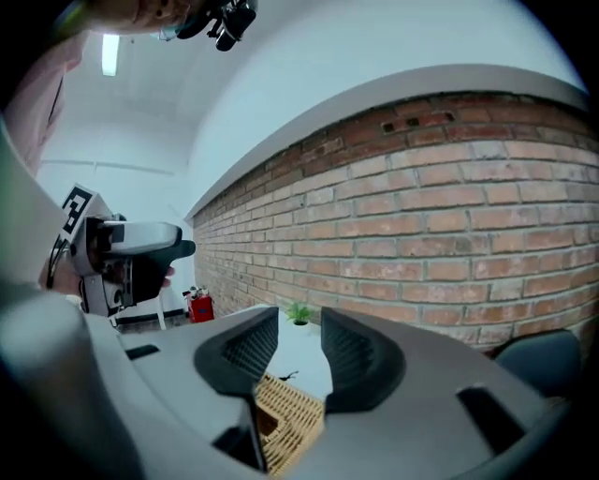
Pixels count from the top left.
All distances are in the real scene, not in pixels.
How distant is the spot at pixel column 233, row 143 from the spot at pixel column 385, row 307? Reply in plain English. -> From the spot at pixel column 385, row 307 to the spot at pixel column 233, row 143 it is 36.9 in.
Guess how far the spot at pixel column 341, row 287 is from the lens. Reply in plain English. -> From the lens, the spot at pixel column 341, row 287 is about 16.2 in away.
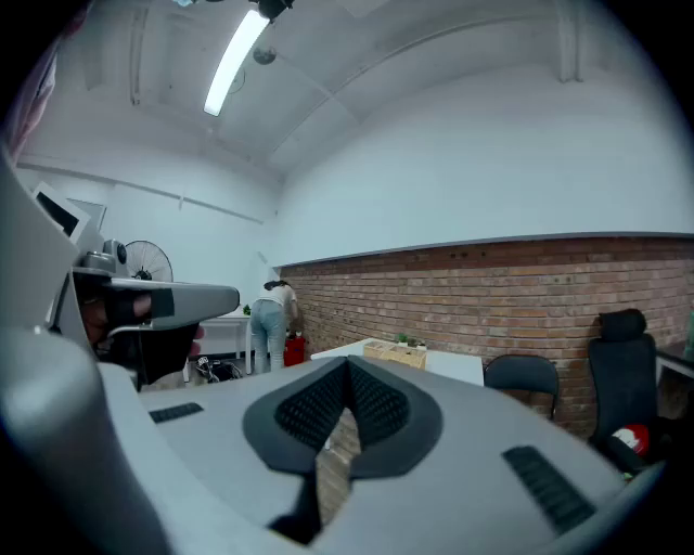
How distant is the spot at pixel column 273, row 168 from the spot at pixel column 308, row 334? Reply in plain English. -> From the spot at pixel column 308, row 334 to the spot at pixel column 273, row 168 it is 107.8 in.
Guess how far the spot at pixel column 388, row 173 is from the lens. Reply in plain English. -> From the lens, the spot at pixel column 388, row 173 is about 46.0 in away.
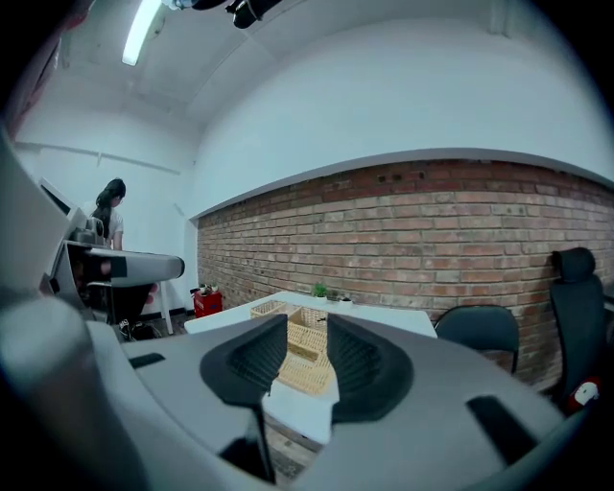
How distant is the spot at pixel column 341, row 129 from the spot at pixel column 377, row 161? Reply in plain English. -> From the spot at pixel column 377, row 161 to the spot at pixel column 341, row 129 it is 9.6 in.
Guess how far the spot at pixel column 377, row 161 is from the lens. Reply in plain English. -> From the lens, the spot at pixel column 377, row 161 is about 22.0 in away.
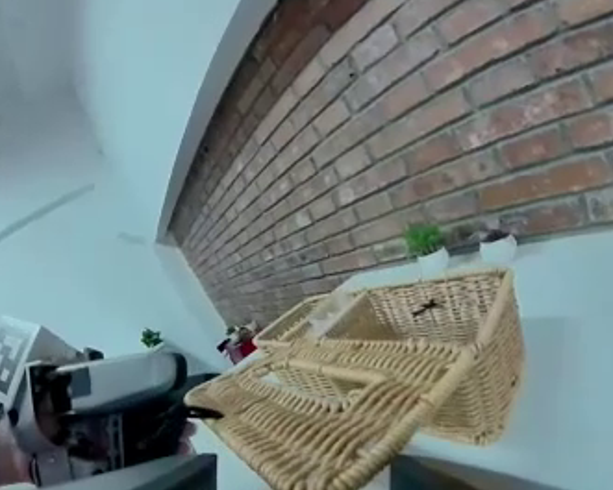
How distant is the spot at pixel column 378, row 313 from the spot at pixel column 549, row 413? Reply in plain English. -> From the spot at pixel column 549, row 413 to the spot at pixel column 378, row 313 it is 8.5 in.
Guess how far the spot at pixel column 202, row 355 is from the lens. Reply in plain English. -> From the lens, the spot at pixel column 202, row 355 is about 80.5 in away.
